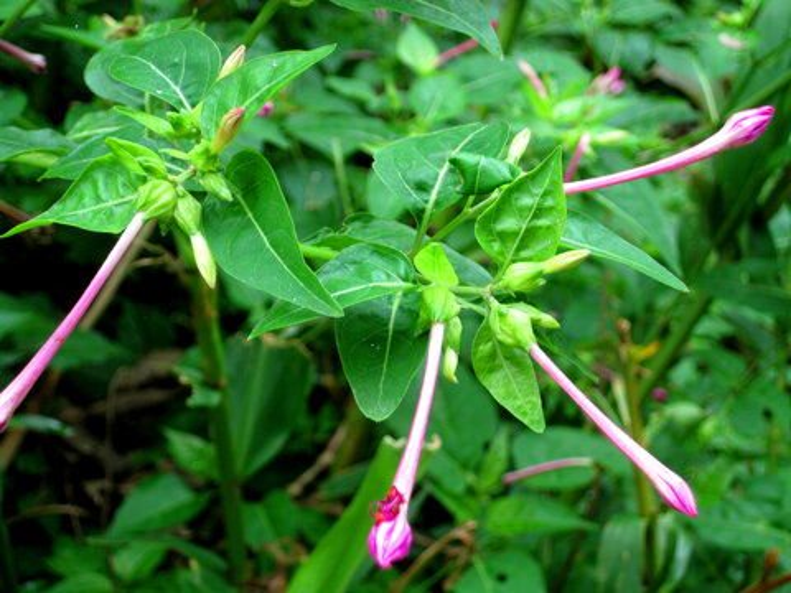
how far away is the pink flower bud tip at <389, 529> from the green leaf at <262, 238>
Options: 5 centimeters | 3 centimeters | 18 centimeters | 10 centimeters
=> 5 centimeters
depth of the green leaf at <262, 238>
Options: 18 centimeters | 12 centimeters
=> 18 centimeters
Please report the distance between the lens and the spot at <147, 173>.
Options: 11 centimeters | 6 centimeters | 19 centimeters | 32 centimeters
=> 19 centimeters
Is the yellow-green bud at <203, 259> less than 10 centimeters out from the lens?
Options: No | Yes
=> No
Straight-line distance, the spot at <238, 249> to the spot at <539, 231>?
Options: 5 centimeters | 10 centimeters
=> 5 centimeters
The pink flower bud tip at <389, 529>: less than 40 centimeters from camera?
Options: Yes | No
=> Yes
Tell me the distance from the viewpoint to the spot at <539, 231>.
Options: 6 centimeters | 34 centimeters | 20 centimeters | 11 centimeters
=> 20 centimeters
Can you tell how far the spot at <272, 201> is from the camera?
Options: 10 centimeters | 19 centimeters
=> 19 centimeters
